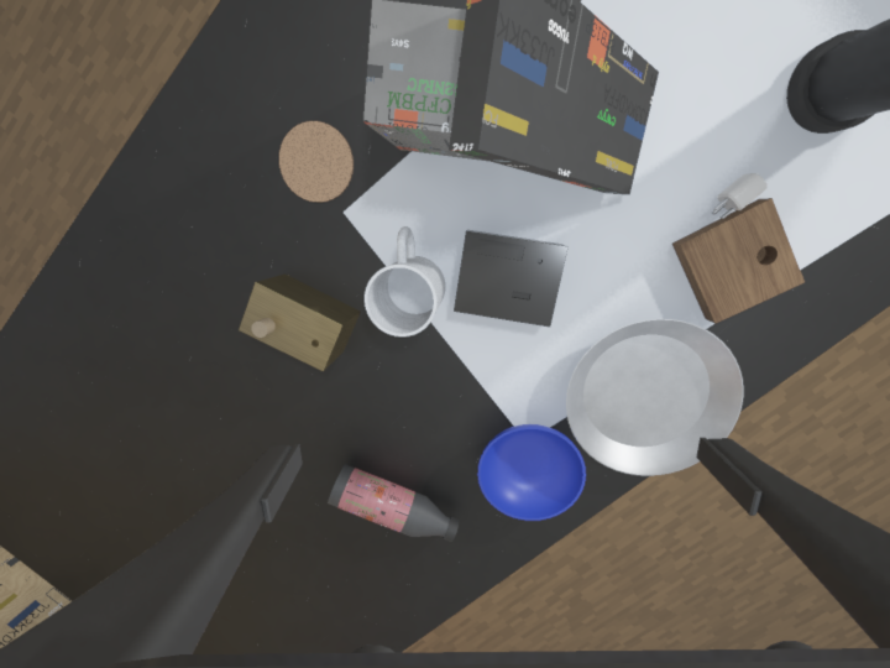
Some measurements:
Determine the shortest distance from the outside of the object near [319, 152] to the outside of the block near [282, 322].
4 in
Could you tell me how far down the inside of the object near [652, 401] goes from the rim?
1 in
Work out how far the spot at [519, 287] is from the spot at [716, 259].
9 in
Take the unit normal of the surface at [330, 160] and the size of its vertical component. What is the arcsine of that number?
90°
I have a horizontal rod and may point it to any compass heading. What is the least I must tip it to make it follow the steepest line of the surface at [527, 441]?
3°
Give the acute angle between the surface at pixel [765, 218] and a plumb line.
90°
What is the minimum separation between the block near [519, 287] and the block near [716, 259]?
5 in
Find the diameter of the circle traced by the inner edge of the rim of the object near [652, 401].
8 in
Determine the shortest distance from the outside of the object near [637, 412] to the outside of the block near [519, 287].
2 in
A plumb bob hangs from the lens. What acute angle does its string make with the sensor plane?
74°
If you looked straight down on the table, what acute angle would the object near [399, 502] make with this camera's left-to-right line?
21°
